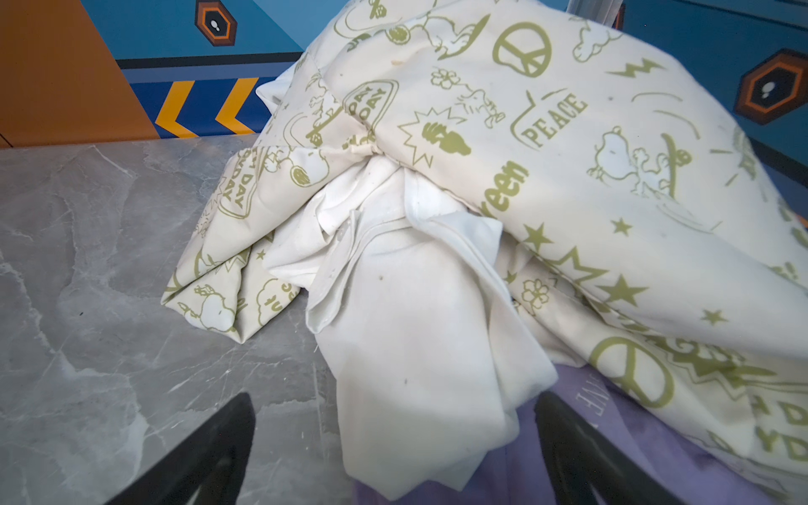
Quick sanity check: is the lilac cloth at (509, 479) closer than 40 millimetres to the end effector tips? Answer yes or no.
No.
